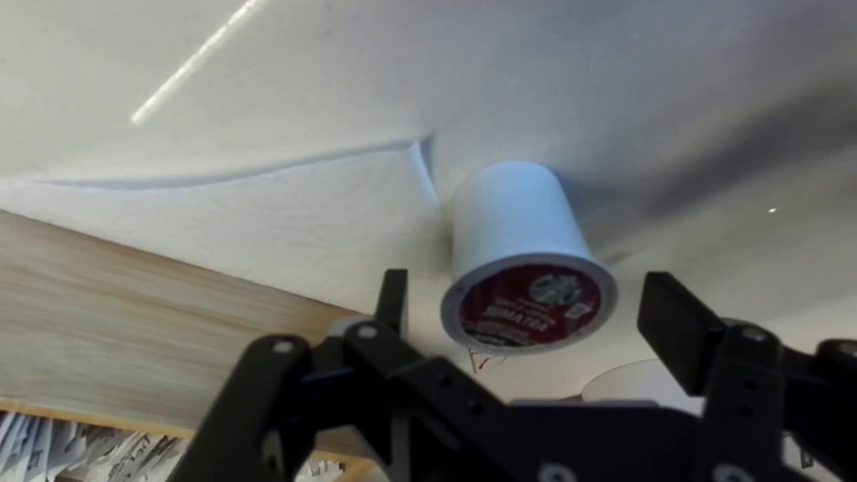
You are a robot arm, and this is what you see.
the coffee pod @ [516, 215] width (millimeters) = 44
